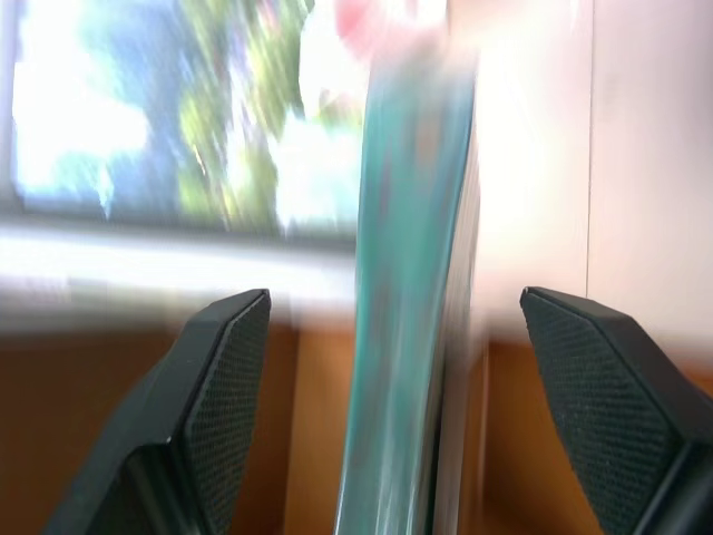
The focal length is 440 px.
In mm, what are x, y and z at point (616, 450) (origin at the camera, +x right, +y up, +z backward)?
(41, -29, -69)

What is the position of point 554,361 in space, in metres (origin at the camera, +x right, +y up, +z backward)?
(0.040, -0.019, -0.090)

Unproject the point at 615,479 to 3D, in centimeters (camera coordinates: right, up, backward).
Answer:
(4.1, -3.3, -6.9)

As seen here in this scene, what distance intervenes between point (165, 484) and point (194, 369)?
0.016 meters

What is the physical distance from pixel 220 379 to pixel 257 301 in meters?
0.026

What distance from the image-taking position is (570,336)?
0.082 m

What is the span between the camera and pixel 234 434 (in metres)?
0.077

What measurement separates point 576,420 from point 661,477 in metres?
0.021

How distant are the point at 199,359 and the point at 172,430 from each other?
1.3 cm

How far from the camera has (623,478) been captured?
0.220ft

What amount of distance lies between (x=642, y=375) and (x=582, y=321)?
0.051 feet

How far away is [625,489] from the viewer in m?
0.066

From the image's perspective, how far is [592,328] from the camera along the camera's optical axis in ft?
0.246

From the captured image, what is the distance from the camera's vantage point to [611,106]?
277mm

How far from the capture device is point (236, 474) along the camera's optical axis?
0.079m

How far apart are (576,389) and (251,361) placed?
62 millimetres

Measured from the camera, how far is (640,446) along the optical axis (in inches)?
2.49

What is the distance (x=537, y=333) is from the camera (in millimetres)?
98
